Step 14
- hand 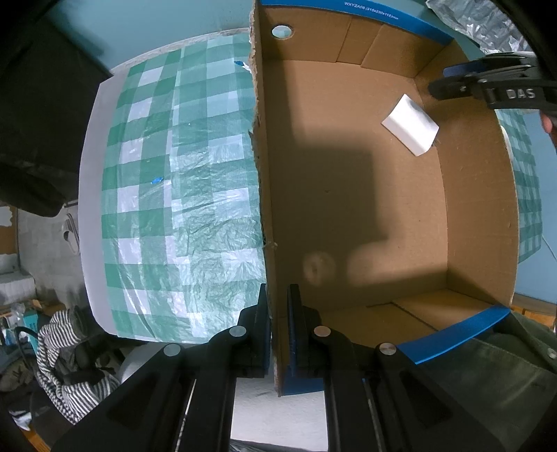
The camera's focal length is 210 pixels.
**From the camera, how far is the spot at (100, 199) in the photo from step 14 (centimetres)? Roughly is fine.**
19 cm

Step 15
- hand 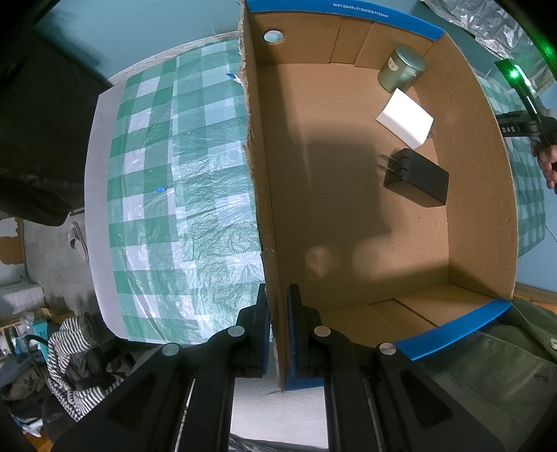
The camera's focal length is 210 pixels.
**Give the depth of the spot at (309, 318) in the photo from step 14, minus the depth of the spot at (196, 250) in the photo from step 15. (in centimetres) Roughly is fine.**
-12 cm

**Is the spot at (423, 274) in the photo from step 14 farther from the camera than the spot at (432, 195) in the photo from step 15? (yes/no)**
yes

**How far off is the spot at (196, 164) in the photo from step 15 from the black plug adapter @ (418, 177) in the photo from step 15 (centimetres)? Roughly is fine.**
22 cm

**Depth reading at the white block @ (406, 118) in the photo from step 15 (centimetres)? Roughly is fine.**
17 cm

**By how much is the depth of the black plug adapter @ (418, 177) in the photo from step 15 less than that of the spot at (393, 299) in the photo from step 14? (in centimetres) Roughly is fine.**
4 cm

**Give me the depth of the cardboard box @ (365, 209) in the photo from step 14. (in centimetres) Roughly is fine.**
20 cm

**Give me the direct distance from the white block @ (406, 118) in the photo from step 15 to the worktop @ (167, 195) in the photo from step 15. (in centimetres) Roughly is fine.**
27 cm

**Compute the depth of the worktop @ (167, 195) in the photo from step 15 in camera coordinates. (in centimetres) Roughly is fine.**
21 cm

